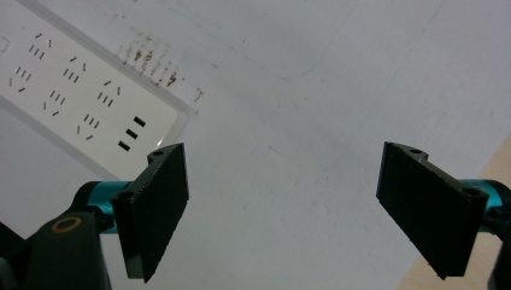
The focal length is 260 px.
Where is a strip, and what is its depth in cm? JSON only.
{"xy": [77, 103], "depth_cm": 25.1}
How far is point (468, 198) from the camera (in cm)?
6.4
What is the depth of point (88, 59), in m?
0.250
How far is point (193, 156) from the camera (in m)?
0.274
